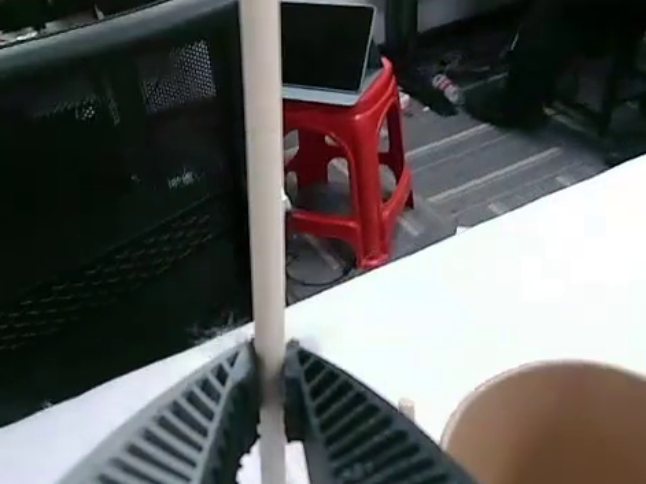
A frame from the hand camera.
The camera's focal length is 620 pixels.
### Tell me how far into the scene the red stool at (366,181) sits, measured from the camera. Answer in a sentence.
The camera is separated from the red stool at (366,181) by 1.036 metres.

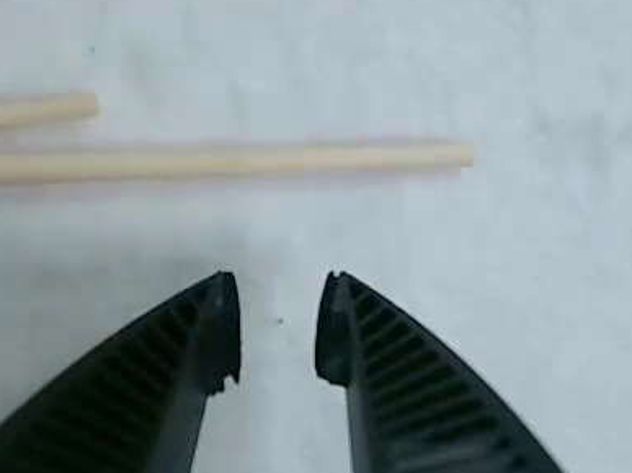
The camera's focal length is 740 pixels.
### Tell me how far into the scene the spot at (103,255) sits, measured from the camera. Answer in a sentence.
The camera is separated from the spot at (103,255) by 0.133 metres.

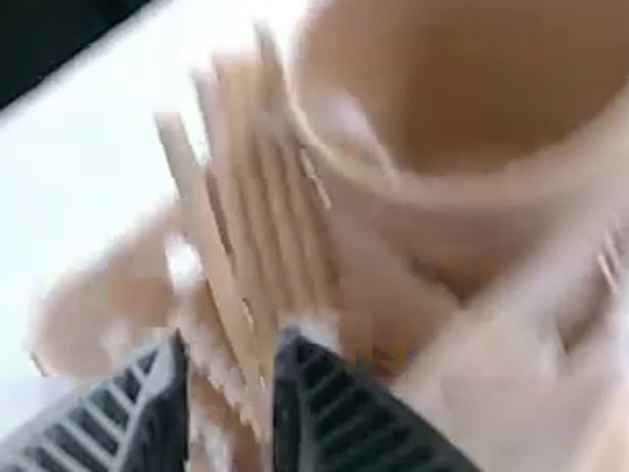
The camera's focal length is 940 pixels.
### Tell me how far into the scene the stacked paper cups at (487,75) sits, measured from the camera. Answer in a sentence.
The camera is separated from the stacked paper cups at (487,75) by 0.233 metres.

